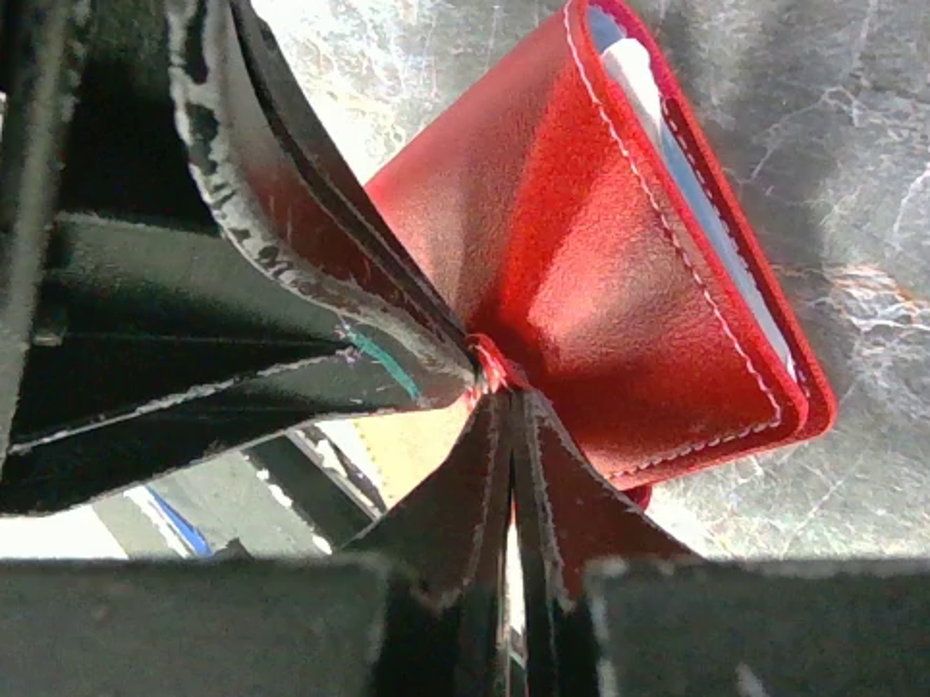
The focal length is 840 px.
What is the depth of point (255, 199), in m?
0.07
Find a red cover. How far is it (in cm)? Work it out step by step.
Location: (527, 197)
Endpoints: (482, 80), (759, 449)
Span in the image = √((759 − 482)² + (449 − 80)²) = 461 px
True span ≈ 7.4 cm
Distance from the camera = focal length × true span ÷ span in the image = 840 × 7.4 ÷ 461 = 13.5 cm
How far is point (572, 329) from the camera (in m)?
0.14
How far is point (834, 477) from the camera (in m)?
0.14
